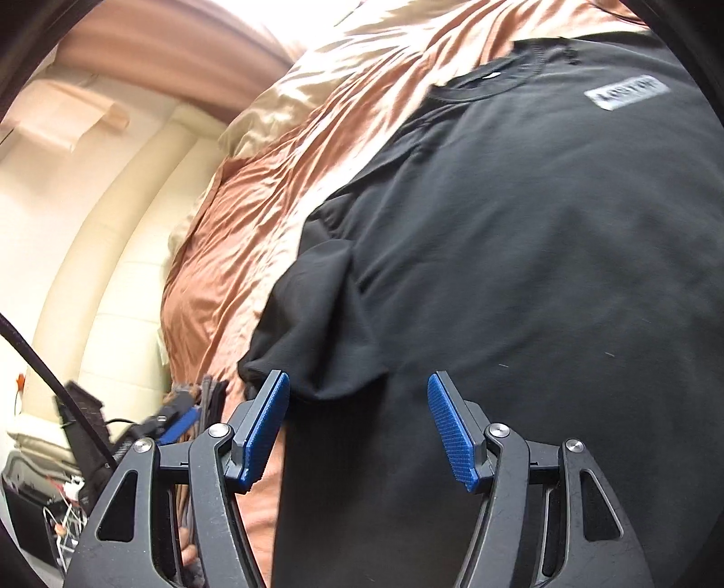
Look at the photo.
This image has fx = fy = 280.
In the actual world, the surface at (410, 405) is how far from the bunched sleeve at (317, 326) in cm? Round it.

10

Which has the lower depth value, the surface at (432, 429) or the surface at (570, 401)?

surface at (570, 401)

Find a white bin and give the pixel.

Can't see any white bin

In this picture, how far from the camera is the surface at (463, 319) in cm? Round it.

17

